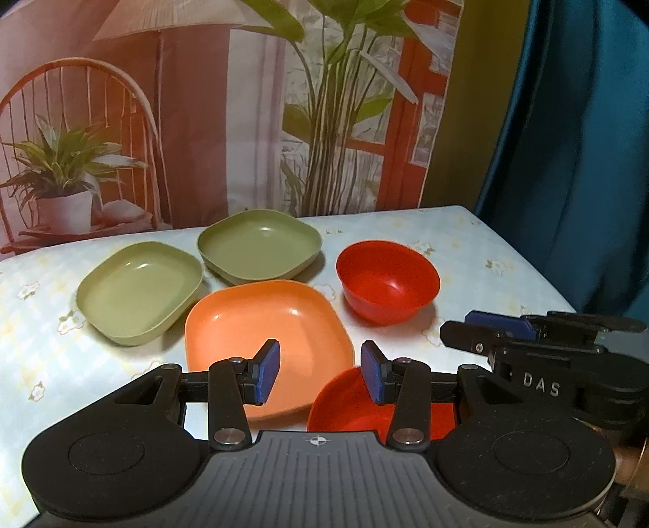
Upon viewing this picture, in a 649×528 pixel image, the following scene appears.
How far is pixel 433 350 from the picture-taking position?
306mm

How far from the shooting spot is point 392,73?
0.42m

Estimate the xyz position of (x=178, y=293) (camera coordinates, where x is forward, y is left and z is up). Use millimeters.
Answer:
(323, 161, -22)

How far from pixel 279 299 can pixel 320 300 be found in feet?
0.15

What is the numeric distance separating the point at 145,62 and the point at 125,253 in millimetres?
292

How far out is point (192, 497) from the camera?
0.04m

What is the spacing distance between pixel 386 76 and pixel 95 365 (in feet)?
1.90

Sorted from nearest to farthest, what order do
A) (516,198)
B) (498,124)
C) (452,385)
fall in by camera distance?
(452,385) < (516,198) < (498,124)

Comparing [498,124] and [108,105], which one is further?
[498,124]

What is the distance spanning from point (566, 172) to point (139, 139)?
0.71 meters

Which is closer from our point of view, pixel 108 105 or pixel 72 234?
pixel 108 105

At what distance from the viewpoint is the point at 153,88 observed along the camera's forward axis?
350mm

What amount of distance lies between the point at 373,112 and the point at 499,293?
1.178 feet

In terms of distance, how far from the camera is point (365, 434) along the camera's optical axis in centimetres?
6.1

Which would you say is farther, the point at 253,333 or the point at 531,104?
the point at 531,104

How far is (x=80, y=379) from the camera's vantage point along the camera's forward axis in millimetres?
223

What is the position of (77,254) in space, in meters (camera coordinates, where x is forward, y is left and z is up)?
(0.366, 0.379, 0.031)

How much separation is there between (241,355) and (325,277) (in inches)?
6.02

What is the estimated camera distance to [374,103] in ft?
1.49

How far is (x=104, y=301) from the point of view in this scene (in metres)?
0.29

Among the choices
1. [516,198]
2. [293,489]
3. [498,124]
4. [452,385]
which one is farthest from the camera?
[498,124]

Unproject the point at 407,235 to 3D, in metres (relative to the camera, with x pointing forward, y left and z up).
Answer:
(0.486, -0.147, 0.065)

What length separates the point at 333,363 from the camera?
274 mm
